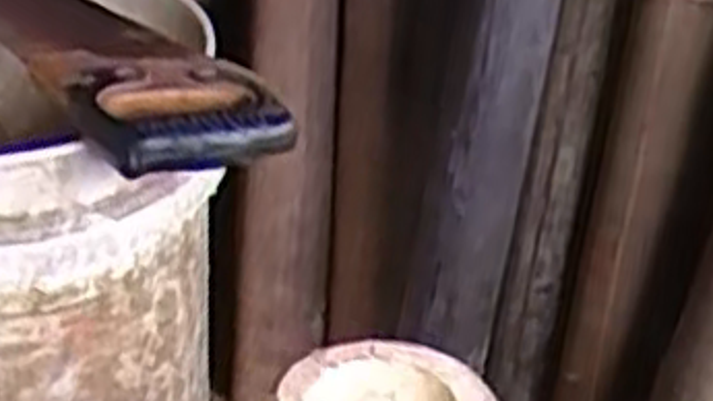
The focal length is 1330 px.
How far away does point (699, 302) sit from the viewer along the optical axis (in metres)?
0.771

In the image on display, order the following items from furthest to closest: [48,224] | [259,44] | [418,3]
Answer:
[259,44] → [418,3] → [48,224]

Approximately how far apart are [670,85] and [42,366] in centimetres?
44.4

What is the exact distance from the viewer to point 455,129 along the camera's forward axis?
0.845 m

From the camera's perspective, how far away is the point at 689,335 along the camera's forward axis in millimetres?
777

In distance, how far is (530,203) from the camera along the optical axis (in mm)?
887

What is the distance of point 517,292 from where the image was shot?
90.3 cm

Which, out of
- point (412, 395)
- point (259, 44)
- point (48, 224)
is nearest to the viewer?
point (412, 395)

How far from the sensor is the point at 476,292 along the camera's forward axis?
0.894 m

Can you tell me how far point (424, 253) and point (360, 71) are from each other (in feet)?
0.525

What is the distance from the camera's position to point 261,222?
3.486 feet

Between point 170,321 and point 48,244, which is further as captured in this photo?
point 170,321

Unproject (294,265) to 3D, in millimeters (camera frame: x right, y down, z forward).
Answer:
(-50, 52, 1064)

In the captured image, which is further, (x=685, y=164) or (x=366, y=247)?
(x=366, y=247)

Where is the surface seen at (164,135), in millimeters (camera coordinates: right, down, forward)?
(-108, -36, 750)

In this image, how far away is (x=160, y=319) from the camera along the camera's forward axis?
92.2 cm

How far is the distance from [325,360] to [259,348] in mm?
615

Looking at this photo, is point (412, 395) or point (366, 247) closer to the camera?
point (412, 395)

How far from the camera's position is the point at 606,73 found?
0.838 m

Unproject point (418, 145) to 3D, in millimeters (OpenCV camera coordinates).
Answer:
(42, -37, 907)

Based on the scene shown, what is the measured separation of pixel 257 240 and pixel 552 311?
27.6 cm

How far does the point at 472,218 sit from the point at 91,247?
9.73 inches

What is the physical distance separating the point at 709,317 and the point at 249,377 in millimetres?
444
